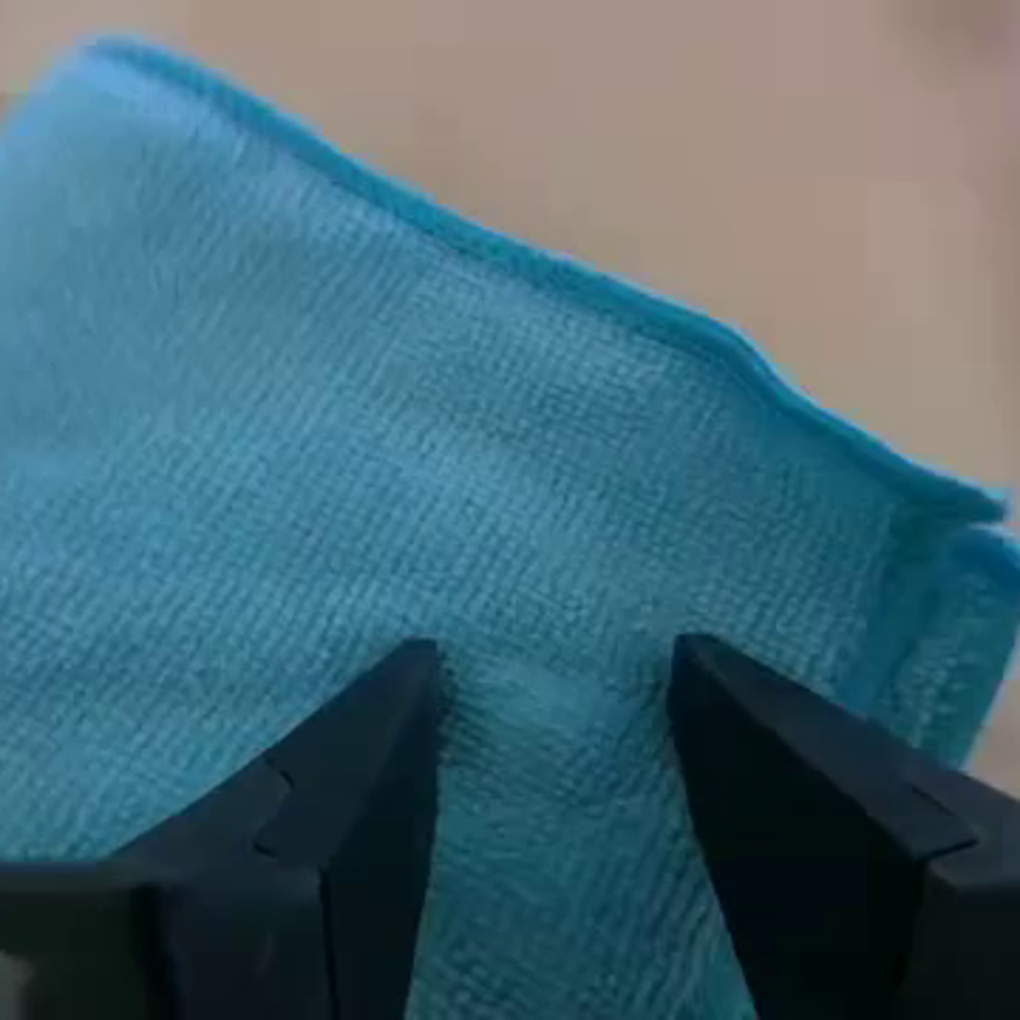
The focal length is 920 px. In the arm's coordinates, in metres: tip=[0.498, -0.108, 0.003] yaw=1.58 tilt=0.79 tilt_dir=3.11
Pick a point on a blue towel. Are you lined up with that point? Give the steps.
Blue towel: pixel (205, 426)
Going straight down, the gripper lands at: (551, 681)
Error right in the picture: about -0.045 m
Error up in the picture: about 0.032 m
Picture right, in the arm's axes = (cos(yaw), sin(yaw)) = (cos(1.58), sin(1.58)) = (-0.009, 1.000)
Picture up, in the arm's axes = (-sin(yaw), cos(yaw)) = (-1.000, -0.009)
Move = error right * picture right + error up * picture up = -0.045 * (-0.009, 1.000) + 0.032 * (-1.000, -0.009) = (-0.032, -0.045) m
Goal = tip + move = (0.498, -0.108) + (-0.032, -0.045) = (0.466, -0.153) m
Length of the move = sqrt((-0.032)^2 + (-0.045)^2) = 0.055 m
Lined up (within 0.02 m)? 0.055 >= 0.02, so no
